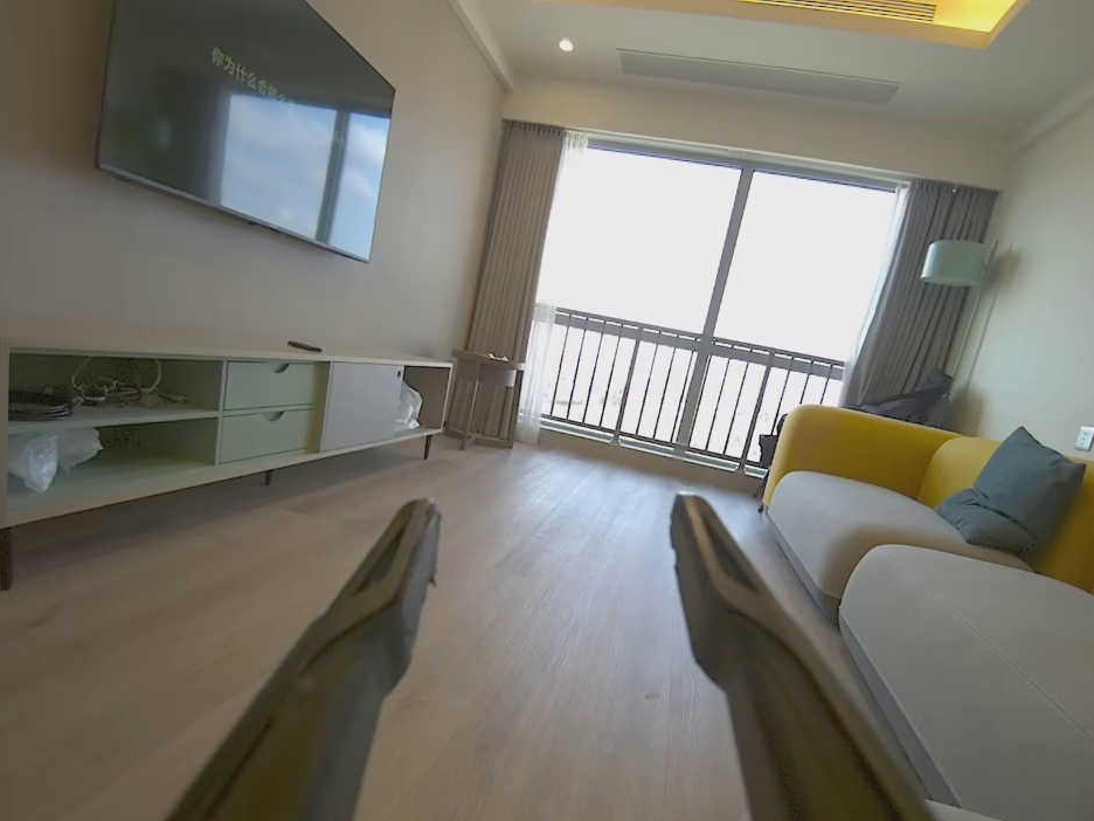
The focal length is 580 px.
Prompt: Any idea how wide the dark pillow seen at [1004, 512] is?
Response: about 0.26 m

